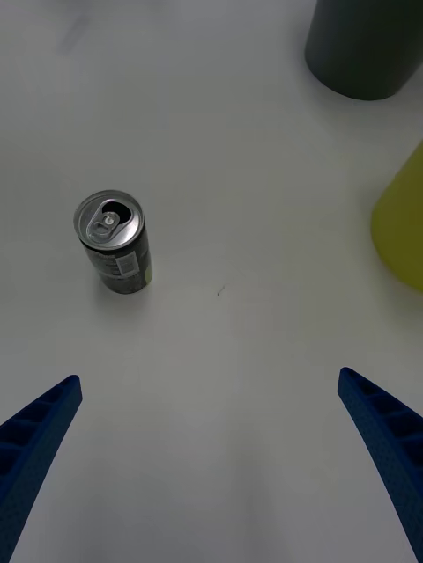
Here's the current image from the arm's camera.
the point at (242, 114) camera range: 441 millimetres
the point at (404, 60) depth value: 421 millimetres
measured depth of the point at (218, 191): 394 millimetres
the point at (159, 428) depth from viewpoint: 298 millimetres
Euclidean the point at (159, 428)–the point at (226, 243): 194 millimetres
